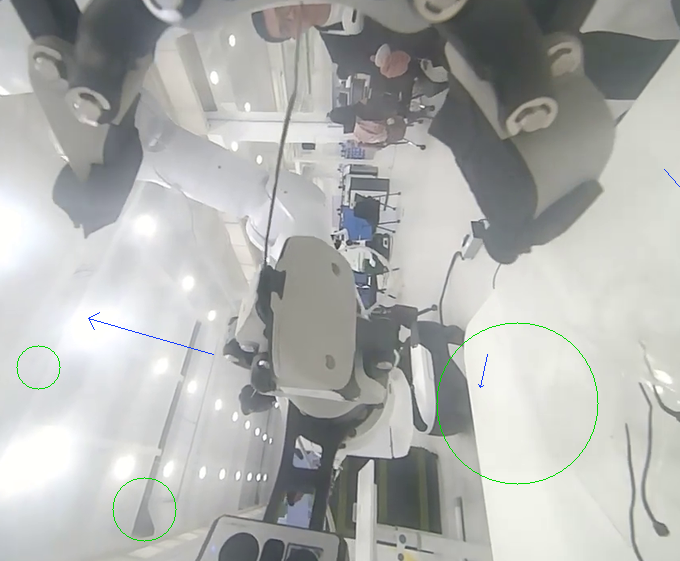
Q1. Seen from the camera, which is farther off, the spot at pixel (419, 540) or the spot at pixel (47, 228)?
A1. The spot at pixel (47, 228)

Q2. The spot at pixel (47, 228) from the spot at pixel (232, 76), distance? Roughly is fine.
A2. Approximately 3.0 metres

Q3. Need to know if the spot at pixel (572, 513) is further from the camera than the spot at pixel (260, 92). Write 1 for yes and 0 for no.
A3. 0

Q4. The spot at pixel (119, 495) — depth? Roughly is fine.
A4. Approximately 4.8 metres

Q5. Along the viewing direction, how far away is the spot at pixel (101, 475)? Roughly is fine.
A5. Approximately 4.5 metres

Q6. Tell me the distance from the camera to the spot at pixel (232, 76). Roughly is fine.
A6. Approximately 4.5 metres

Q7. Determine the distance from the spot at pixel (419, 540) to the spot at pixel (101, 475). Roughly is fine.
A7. Approximately 4.4 metres

